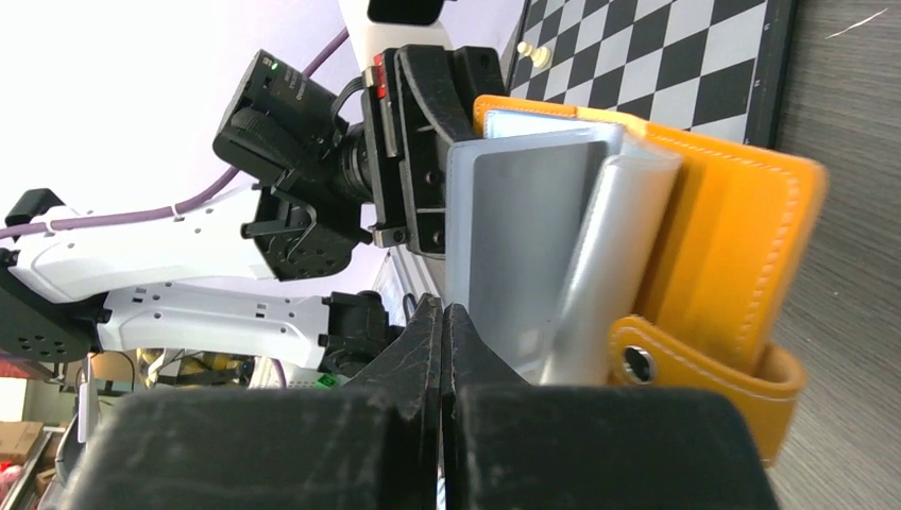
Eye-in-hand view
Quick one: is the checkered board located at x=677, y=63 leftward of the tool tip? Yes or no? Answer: No.
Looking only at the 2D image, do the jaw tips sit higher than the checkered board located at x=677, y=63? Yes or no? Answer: No.
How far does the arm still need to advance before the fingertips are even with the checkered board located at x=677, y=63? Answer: About 8.9 in, forward only.
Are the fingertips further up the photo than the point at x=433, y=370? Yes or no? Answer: Yes.
